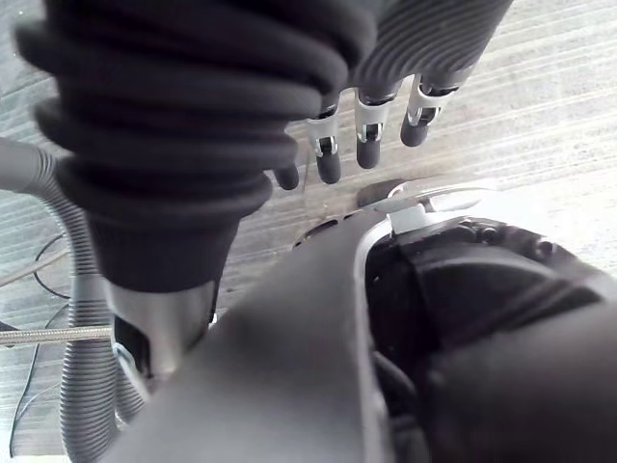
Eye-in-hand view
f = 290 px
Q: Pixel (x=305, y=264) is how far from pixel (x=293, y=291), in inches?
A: roughly 0.5 in
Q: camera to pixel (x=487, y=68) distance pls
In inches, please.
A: roughly 18.7 in
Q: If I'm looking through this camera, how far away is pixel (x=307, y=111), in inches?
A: roughly 2.6 in
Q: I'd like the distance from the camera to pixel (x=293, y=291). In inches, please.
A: roughly 2.9 in
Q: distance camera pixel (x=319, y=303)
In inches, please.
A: roughly 2.7 in
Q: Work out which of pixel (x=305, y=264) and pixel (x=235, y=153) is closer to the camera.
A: pixel (x=235, y=153)
